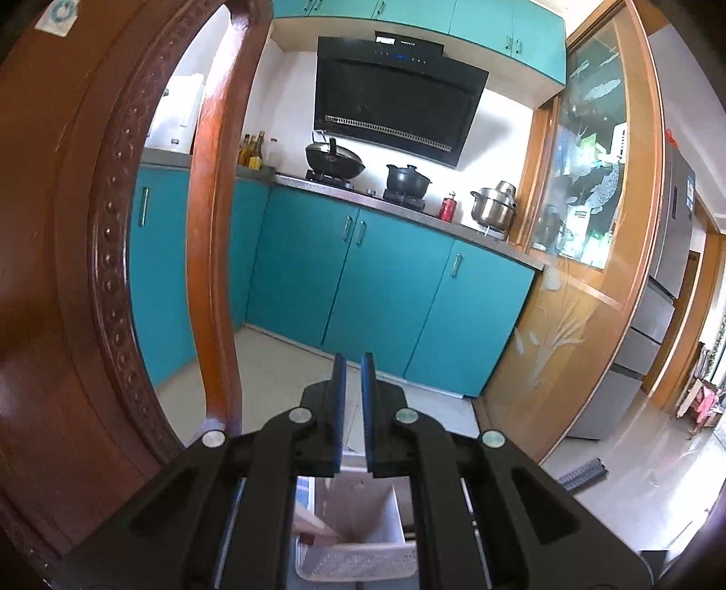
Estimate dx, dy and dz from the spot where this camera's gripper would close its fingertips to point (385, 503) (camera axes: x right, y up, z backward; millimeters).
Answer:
(31, -153, -63)

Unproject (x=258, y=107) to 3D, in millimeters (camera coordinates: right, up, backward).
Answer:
(-610, 1219, -1465)

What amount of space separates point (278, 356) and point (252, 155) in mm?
1147

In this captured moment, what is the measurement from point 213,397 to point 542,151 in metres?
1.839

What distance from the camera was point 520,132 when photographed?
131.2 cm

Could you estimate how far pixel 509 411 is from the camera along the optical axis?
95.4cm

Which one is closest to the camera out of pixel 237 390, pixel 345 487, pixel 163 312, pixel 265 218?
pixel 345 487

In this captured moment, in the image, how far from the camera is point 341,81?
47.19 inches

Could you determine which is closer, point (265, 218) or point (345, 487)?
point (345, 487)

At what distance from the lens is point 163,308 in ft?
2.411

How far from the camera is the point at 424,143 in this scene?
1.377 m

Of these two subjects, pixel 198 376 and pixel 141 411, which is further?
pixel 198 376

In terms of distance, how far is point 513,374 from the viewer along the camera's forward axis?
3.419 ft

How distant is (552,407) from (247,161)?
1857 millimetres

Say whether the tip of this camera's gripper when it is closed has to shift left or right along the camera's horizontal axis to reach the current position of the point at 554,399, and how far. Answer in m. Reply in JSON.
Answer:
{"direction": "right", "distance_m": 0.683}

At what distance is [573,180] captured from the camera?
34.81 inches

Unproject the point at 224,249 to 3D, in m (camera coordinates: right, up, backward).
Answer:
(-0.109, 0.037, -0.220)

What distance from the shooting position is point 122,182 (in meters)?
0.099

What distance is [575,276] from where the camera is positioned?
80.4 centimetres

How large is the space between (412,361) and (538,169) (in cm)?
130.6

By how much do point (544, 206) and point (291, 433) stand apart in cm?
157.6

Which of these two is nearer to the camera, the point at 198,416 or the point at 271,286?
the point at 198,416

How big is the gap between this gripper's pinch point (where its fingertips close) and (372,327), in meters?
1.144

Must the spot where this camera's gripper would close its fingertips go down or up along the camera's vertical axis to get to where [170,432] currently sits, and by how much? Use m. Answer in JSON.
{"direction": "down", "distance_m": 0.069}

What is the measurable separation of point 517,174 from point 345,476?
1819mm

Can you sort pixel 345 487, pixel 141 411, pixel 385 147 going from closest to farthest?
pixel 141 411 → pixel 345 487 → pixel 385 147

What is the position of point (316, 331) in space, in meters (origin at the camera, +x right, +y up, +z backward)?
(-0.168, -0.186, -1.318)
